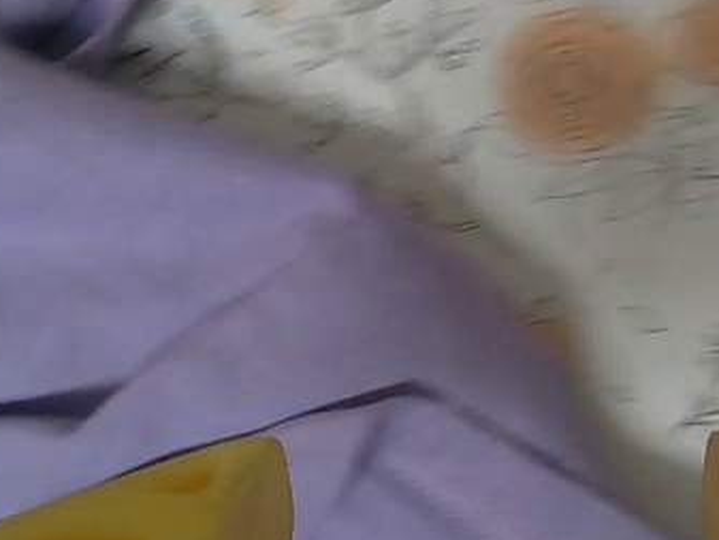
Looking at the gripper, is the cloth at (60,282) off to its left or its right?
Left
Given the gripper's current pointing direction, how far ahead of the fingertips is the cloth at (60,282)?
10.2 centimetres
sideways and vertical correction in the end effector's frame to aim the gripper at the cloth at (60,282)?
Left: 10.5 centimetres and down: 4.3 centimetres
